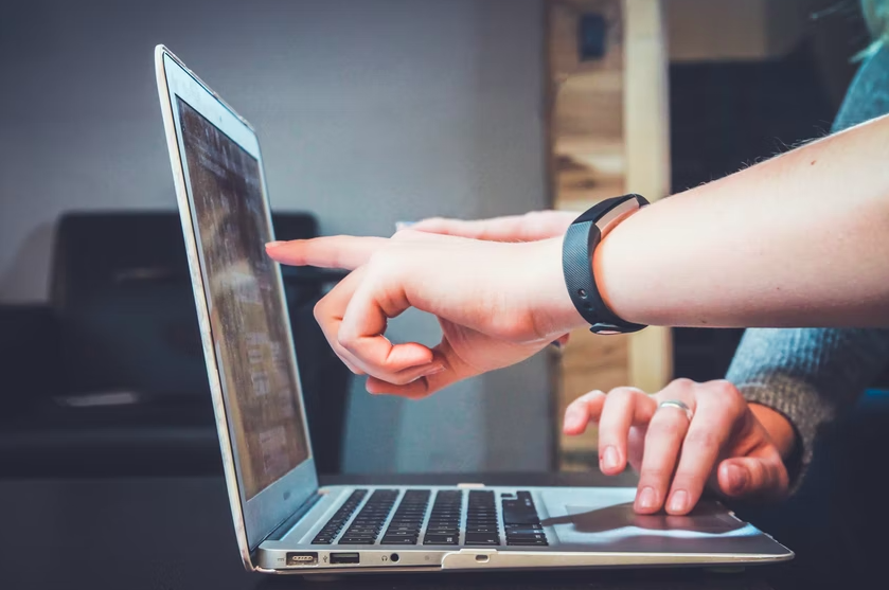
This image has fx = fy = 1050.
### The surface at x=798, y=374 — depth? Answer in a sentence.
The depth is 61.6 cm.

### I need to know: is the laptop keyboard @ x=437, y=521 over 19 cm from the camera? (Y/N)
Y.

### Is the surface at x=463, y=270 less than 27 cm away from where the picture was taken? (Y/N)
N.

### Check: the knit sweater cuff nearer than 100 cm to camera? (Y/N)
Y.

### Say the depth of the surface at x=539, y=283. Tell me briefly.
Around 42.8 cm.

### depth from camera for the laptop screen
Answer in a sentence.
It's 47.3 cm away.

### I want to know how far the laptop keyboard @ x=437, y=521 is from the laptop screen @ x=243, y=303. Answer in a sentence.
It comes to 13.0 cm.

